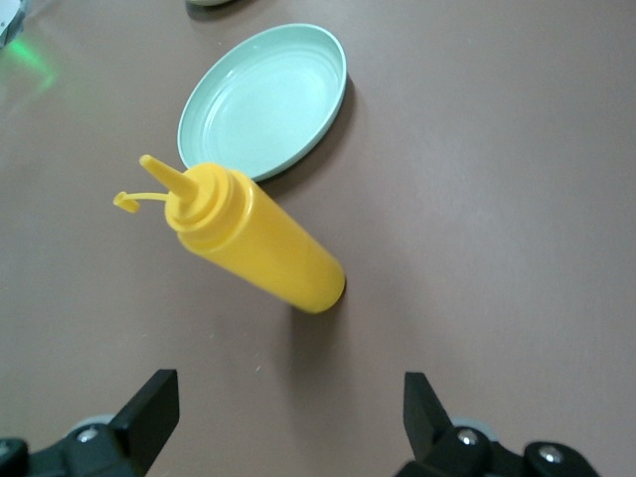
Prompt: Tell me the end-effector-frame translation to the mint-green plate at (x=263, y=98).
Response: The hand-frame displacement from the fingertips to the mint-green plate at (x=263, y=98) is 1.9 inches to the left, 7.2 inches up and 11.0 inches forward.

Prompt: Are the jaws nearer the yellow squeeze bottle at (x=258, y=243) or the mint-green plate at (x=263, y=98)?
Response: The nearer one: the yellow squeeze bottle.

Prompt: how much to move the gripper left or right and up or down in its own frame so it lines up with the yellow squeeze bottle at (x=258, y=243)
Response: Go 0.8 inches to the left and 2.1 inches up.

